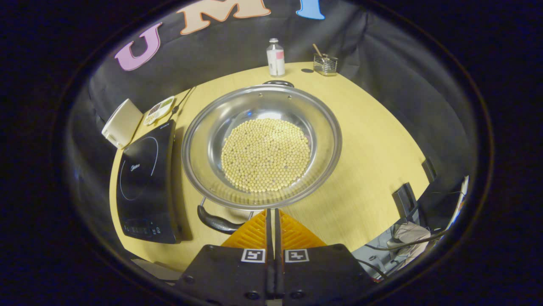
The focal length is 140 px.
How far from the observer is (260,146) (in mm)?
251

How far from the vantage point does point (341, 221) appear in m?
0.185

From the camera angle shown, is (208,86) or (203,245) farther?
(208,86)

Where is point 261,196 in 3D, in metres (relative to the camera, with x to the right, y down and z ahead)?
(-0.015, 0.069, 0.195)

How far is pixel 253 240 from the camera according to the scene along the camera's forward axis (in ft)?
0.279

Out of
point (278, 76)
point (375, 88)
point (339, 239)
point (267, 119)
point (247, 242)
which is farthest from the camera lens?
point (375, 88)

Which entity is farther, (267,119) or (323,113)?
(267,119)

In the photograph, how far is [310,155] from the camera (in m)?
0.230

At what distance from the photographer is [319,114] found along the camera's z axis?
0.741 feet

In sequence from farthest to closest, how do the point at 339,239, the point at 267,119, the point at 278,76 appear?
the point at 278,76 > the point at 267,119 > the point at 339,239

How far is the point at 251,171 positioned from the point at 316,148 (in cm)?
12.1

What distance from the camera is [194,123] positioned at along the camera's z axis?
22.4 centimetres

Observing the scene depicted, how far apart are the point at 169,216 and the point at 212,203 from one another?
3.66 inches

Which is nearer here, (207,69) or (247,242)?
(247,242)

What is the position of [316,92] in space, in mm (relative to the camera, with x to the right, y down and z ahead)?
(142, -231, 373)

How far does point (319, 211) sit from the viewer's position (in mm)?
200

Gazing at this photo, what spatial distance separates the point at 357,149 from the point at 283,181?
0.596 ft

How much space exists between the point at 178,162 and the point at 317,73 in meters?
0.616

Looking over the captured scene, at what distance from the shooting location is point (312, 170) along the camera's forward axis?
0.695 ft

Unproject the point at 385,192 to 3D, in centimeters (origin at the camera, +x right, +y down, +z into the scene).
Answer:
(23.3, 8.3, 19.6)

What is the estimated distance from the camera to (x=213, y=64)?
1.401 feet

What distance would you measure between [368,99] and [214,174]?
523 mm

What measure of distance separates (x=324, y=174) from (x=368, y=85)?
3.121ft
